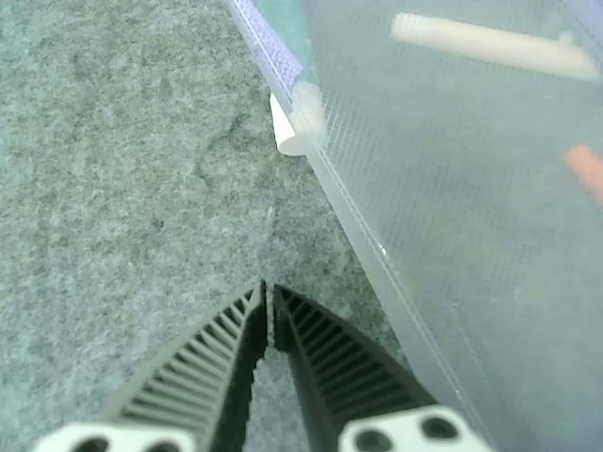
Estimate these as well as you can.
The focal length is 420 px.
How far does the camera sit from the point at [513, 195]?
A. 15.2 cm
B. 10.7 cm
A
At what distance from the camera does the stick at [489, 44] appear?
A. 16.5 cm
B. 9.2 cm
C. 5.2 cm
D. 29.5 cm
A
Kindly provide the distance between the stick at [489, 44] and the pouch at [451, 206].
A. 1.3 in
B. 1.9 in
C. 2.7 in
C
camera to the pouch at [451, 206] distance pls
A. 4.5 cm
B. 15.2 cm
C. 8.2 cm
B
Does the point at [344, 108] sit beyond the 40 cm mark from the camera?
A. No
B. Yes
A
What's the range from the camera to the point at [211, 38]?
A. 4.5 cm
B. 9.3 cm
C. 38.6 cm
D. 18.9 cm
D
